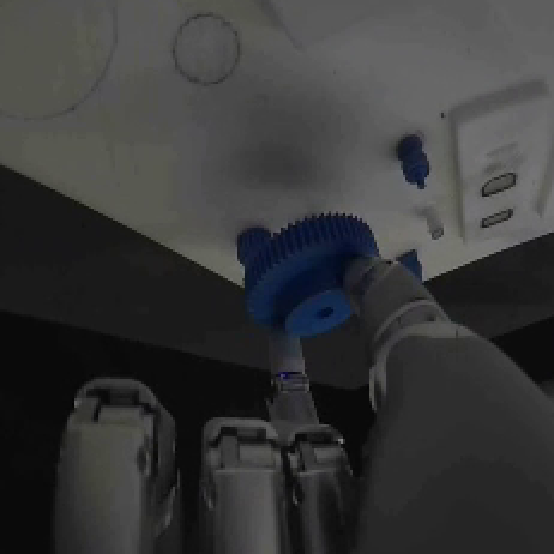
**Question:** how far away is the point at <548, 70> from the camera in this shot
I need it in centimetres. No need to be exact. Return JSON.
**Answer:** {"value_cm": 11}

**Question:** how far away is the point at <368, 200> from the camera in this shot
I need it in centimetres. No need to be exact. Return JSON.
**Answer:** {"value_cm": 19}

**Question:** how far away is the point at <552, 173> from the camera in this shot
I need it in centimetres. No need to be exact. Return JSON.
**Answer:** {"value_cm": 16}

**Question:** how far away is the point at <480, 135> from the camera in this shot
I need it in centimetres. No need to be exact. Return JSON.
**Answer:** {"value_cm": 14}

**Question:** how far away is the point at <406, 70> from the camera in this shot
I need it in centimetres. No need to be exact. Return JSON.
**Answer:** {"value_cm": 12}

**Question:** how far away is the point at <401, 53> from the camera in this shot
I need it in centimetres. No need to be exact. Return JSON.
**Answer:** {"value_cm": 11}

